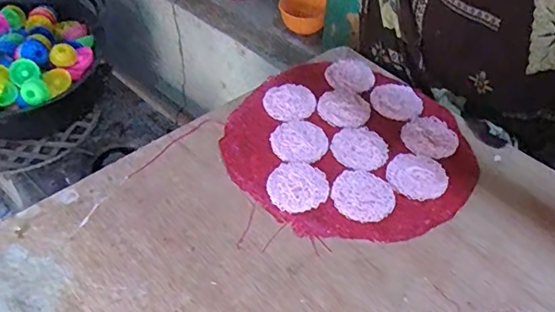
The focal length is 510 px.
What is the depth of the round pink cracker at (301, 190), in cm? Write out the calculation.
Edges: (266, 187), (329, 187)
Real size: about 8.1 cm
Size in pixels = 329 - 266 = 63 px
Depth = focal length * real size / size in pixels = 510 * 8.1 / 63 = 65.6 cm
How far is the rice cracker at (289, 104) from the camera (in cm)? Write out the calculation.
Edges: (262, 102), (316, 102)
Real size: about 8.0 cm
Size in pixels = 316 - 262 = 54 px
Depth = focal length * real size / size in pixels = 510 * 8.0 / 54 = 75.6 cm
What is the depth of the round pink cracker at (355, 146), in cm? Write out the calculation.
Edges: (330, 148), (388, 149)
Real size: about 8.0 cm
Size in pixels = sqrt((388 - 330)^2 + (149 - 148)^2) = 58 px
Depth = focal length * real size / size in pixels = 510 * 8.0 / 58 = 70.3 cm
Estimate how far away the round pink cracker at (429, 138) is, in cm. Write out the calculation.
Edges: (400, 137), (458, 137)
Real size: about 8.2 cm
Size in pixels = 458 - 400 = 58 px
Depth = focal length * real size / size in pixels = 510 * 8.2 / 58 = 72.1 cm
